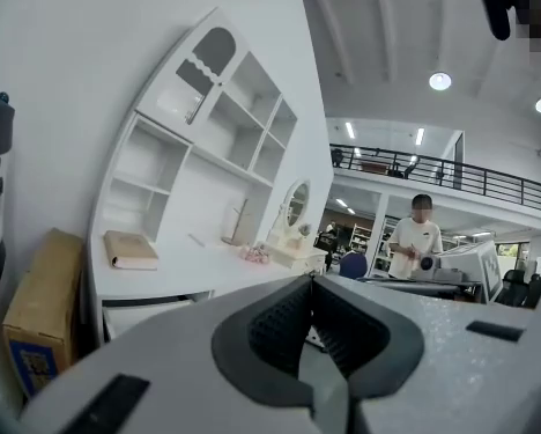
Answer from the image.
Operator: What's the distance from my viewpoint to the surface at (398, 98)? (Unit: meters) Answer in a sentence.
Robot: The surface at (398, 98) is at a depth of 3.42 m.
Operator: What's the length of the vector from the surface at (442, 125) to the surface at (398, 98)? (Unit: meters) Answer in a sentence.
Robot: A string stretched from the surface at (442, 125) to the surface at (398, 98) would measure 1.61 m.
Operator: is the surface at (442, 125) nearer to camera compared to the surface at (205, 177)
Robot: no
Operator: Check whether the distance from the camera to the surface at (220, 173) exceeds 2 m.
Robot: no
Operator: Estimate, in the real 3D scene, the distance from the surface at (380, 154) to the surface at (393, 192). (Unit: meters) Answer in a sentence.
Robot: The direct distance between the surface at (380, 154) and the surface at (393, 192) works out to 1.23 m.
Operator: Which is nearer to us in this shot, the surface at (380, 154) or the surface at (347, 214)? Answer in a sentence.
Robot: Between the surface at (347, 214) and the surface at (380, 154), the nearer to the camera turns out to be the surface at (380, 154).
